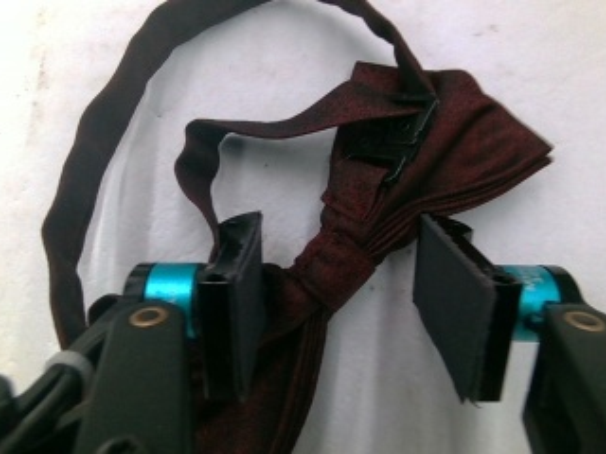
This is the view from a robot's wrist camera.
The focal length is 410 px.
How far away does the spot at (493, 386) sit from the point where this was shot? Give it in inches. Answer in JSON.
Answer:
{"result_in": 2.8}
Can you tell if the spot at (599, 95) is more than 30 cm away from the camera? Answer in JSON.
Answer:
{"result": false}
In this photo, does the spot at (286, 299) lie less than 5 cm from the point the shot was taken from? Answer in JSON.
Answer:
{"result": false}
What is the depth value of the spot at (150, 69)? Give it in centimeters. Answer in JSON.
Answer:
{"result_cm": 12.9}
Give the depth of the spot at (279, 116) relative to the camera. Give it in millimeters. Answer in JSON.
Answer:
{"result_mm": 123}
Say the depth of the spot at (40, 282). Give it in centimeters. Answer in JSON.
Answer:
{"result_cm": 12.1}
